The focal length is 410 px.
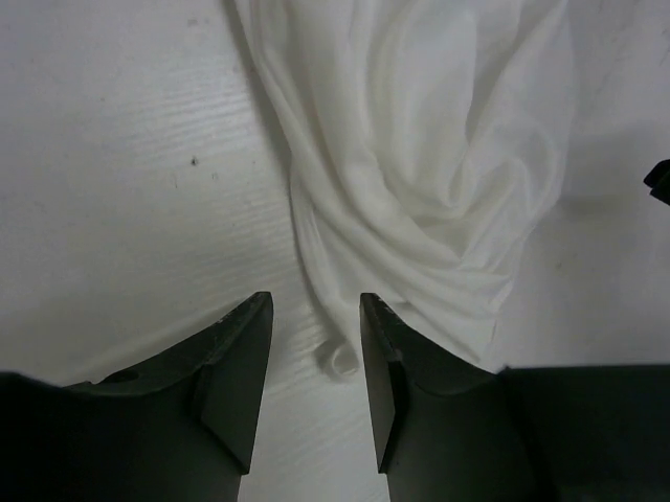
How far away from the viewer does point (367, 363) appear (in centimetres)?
11.4

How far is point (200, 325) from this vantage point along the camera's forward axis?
5.94 inches

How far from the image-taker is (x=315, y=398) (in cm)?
17.4

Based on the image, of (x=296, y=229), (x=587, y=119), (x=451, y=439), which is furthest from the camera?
(x=587, y=119)

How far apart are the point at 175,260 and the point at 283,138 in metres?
0.062

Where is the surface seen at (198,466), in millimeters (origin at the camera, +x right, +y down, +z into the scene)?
(-22, 36, 70)

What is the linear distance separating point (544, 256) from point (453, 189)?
8.9 centimetres

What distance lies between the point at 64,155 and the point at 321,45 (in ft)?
0.324

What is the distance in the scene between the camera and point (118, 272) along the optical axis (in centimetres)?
13.8

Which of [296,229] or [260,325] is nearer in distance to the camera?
[260,325]

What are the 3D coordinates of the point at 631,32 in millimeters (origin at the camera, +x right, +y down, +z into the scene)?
(189, -139, 251)

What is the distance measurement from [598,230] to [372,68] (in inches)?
7.33

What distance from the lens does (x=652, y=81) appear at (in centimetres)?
26.4

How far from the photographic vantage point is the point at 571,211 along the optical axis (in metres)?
0.238

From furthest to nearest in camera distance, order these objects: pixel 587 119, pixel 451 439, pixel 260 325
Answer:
pixel 587 119
pixel 260 325
pixel 451 439

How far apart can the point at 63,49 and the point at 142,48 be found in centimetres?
2.3

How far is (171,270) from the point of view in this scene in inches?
5.71

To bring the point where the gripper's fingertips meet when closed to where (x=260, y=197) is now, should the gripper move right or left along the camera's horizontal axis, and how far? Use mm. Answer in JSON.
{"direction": "left", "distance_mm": 21}

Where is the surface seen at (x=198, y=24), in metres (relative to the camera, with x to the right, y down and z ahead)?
(-0.045, -0.082, 0.143)

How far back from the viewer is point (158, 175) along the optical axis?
141 millimetres

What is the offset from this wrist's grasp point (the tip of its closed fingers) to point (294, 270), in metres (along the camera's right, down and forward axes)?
(-0.008, -0.011, 0.016)

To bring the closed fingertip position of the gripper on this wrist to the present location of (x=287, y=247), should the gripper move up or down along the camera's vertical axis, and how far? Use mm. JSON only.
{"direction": "up", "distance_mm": 20}

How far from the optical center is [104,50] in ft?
0.430

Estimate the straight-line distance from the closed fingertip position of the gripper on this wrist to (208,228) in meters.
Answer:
0.047

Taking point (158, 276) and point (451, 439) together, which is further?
point (158, 276)

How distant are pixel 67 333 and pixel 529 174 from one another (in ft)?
0.719

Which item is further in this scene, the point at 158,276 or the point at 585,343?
the point at 585,343
